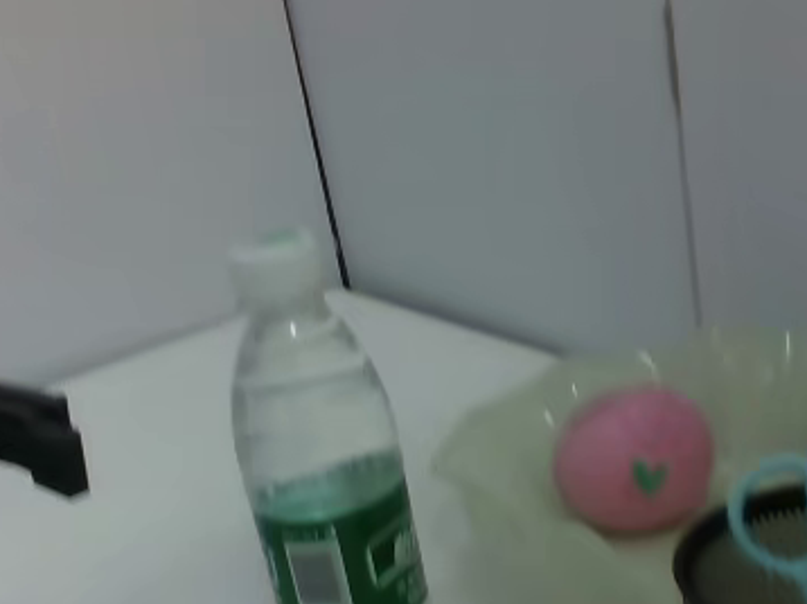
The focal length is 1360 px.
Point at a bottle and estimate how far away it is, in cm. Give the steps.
Position in the image: (327, 503)
Edges: (245, 483), (399, 452)
Size in the image = sqrt((399 - 245)^2 + (483 - 452)^2) = 157 px
Real size ≈ 5.8 cm
Distance from the camera = focal length * real size / size in the image = 1360 * 5.8 / 157 = 50.2 cm
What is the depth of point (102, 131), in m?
0.934
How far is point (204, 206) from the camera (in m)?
0.986
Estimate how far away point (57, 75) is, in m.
0.908
